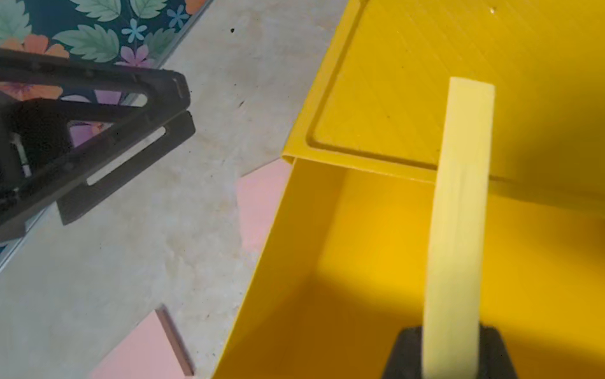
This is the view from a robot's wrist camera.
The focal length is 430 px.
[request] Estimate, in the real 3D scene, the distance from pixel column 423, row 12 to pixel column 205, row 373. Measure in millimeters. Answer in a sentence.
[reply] A straight line from pixel column 423, row 12 to pixel column 205, row 373 would be 381 mm long.
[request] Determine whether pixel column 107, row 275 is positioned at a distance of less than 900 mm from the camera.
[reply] Yes.
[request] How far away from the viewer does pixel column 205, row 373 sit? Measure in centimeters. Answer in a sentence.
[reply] Pixel column 205, row 373 has a depth from the camera of 48 cm.
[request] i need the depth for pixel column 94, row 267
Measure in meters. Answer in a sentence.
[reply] Pixel column 94, row 267 appears at a camera distance of 0.59 m.
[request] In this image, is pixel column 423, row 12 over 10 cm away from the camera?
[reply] Yes.
